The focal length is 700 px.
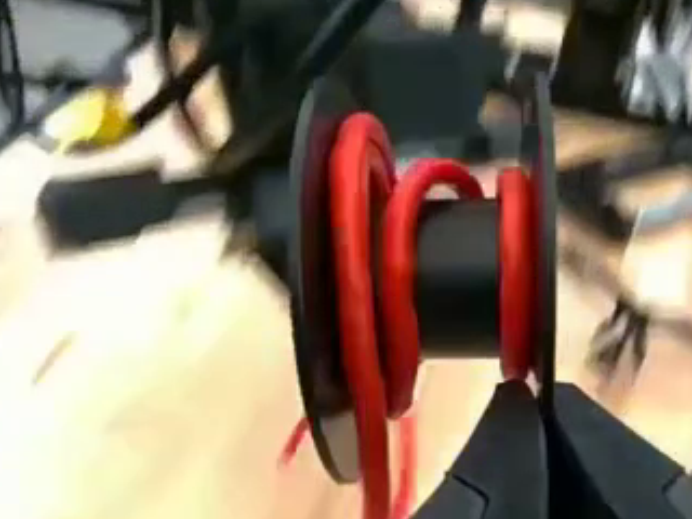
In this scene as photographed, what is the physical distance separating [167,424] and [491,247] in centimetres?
27.2

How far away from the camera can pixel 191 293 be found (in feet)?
1.335

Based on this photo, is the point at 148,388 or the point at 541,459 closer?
the point at 541,459

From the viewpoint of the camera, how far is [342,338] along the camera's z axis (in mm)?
103

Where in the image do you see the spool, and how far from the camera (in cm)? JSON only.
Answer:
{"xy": [429, 273], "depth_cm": 10.4}

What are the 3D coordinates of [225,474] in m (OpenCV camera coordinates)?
(-0.052, 0.096, 0.320)

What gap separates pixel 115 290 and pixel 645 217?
12.69 inches

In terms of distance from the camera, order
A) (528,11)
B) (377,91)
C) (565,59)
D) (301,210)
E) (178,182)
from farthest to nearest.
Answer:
1. (528,11)
2. (565,59)
3. (178,182)
4. (377,91)
5. (301,210)

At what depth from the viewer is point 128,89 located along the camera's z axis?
57.2 cm

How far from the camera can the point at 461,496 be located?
0.218 ft

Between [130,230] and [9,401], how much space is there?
18.9 centimetres

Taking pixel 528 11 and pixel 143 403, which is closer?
pixel 143 403

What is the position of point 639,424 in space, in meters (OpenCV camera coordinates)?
(0.147, 0.083, 0.329)

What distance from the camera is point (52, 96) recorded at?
561 mm

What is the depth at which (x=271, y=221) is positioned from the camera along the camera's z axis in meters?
0.229

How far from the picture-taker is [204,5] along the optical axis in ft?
0.778

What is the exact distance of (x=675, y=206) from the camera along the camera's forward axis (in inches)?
17.44

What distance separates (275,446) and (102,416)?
0.083m
